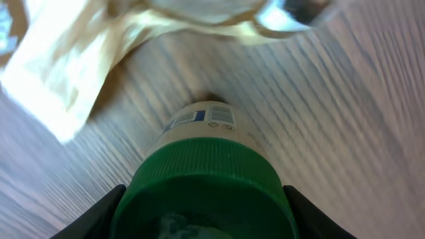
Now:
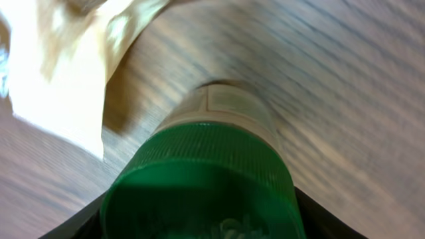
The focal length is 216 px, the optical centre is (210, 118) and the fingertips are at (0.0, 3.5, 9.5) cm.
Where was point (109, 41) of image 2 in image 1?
[123, 40]
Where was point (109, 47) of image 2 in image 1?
[121, 45]
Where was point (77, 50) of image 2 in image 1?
[93, 42]
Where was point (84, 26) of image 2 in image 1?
[109, 24]
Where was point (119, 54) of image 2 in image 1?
[124, 53]
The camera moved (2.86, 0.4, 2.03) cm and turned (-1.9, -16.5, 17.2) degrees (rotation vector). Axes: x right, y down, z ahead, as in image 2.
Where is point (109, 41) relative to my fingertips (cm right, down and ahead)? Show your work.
Match in image 1: (123, 40)
Lens distortion: small
Corrected for the turn = (123, 40) rotated by (1.9, 16.5, -17.2) degrees = (170, 57)
Shift in x = 170 - 109 = 61 px
Pixels from centre = 170 - 210 = -40 px
Depth = (focal length * move right - pixels from centre * move ahead) / shift = (216 * 2.86 - (-40) * 2.03) / 61 = (617.76 - (-81.2)) / 61 = 698.96 / 61 = 11.5 cm
Right of the camera = (x - centre x) * depth / focal length = (109 - 210) * 11.5 / 216 = -5.4 cm
Down from the camera = (y - centre y) * depth / focal length = (41 - 118) * 11.5 / 216 = -4.1 cm
From the fingertips = (right, down, depth) - fingertips = (-5.4, -4.1, 11.5) - (0.0, 3.5, 9.5) = (-5.4, -7.6, 2.0) cm
Between the fingers? no
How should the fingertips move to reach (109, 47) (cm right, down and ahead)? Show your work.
Match in image 1: (121, 45)
Lens distortion: small
Corrected for the turn = (121, 45) rotated by (1.9, 16.5, -17.2) degrees = (170, 62)
Shift in x = 170 - 109 = 61 px
Pixels from centre = 170 - 210 = -40 px
Depth = (focal length * move right - pixels from centre * move ahead) / shift = (216 * 2.86 - (-40) * 2.03) / 61 = (617.76 - (-81.2)) / 61 = 698.96 / 61 = 11.5 cm
Right of the camera = (x - centre x) * depth / focal length = (109 - 210) * 11.5 / 216 = -5.4 cm
Down from the camera = (y - centre y) * depth / focal length = (47 - 118) * 11.5 / 216 = -3.8 cm
From the fingertips = (right, down, depth) - fingertips = (-5.4, -3.8, 11.5) - (0.0, 3.5, 9.5) = (-5.4, -7.3, 2.0) cm
Between the fingers? no
